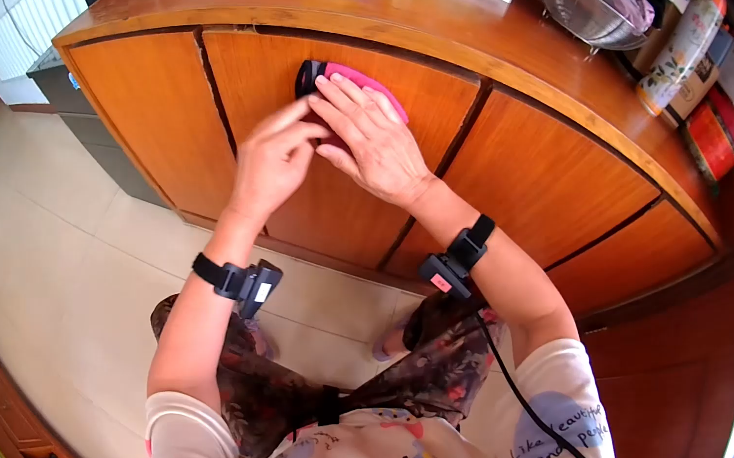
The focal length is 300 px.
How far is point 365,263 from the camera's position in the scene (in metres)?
0.79

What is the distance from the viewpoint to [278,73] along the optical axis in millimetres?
308

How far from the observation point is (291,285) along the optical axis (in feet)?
3.22

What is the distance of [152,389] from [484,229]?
0.39 meters

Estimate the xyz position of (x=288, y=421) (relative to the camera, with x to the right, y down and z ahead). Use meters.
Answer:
(-0.121, 0.320, 0.411)

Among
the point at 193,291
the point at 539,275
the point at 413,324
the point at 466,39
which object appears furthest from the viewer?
the point at 413,324

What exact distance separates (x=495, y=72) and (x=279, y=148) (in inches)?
8.67

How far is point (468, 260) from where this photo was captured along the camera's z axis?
0.31 m

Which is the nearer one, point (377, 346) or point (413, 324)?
point (413, 324)

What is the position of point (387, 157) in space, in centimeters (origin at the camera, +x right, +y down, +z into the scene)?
(2.2, -7.4, 30.6)

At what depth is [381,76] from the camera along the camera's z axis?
28.9cm

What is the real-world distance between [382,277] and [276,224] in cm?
33.3

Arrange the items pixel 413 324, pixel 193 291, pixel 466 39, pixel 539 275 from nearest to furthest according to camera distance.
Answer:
1. pixel 466 39
2. pixel 193 291
3. pixel 539 275
4. pixel 413 324

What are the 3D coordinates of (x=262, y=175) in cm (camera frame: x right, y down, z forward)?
(-9.8, -5.1, 27.1)

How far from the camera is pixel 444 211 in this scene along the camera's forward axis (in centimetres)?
31.5

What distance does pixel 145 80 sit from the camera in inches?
13.13

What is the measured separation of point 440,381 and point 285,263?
632 mm

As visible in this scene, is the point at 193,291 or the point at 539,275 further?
the point at 539,275

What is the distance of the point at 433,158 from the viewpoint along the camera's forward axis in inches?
15.05

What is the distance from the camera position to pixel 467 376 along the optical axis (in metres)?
0.48

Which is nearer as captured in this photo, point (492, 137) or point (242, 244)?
point (242, 244)

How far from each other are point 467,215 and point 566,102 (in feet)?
0.55

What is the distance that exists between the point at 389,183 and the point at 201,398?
0.30 meters
